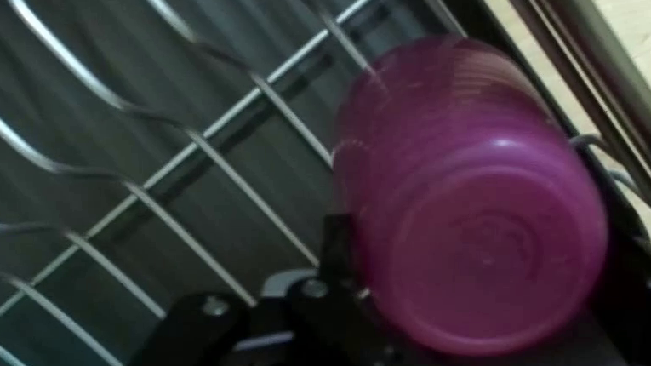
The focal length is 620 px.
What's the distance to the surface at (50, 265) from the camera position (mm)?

246 millimetres.

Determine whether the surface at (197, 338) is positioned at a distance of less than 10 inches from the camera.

Yes.

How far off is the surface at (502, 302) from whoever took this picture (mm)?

Estimated at 145 millimetres.

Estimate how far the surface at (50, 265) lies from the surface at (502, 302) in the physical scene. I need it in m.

0.179 metres

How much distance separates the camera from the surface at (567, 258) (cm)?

14.1 centimetres from the camera.

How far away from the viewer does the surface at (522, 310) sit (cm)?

14.6 centimetres or so.

